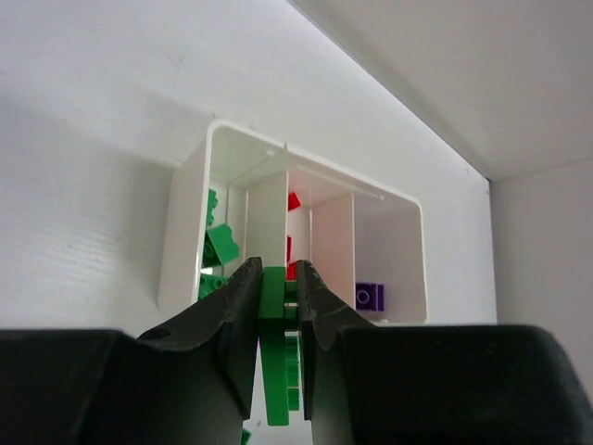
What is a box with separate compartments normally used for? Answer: It is normally used for storing and sorting small items.
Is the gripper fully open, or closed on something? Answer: Closed on something
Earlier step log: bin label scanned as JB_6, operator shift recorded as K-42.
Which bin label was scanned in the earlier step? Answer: The bin label scanned was JB_6.
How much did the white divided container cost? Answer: Can't tell from the photo
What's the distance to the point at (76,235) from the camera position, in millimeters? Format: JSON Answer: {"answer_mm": 261}
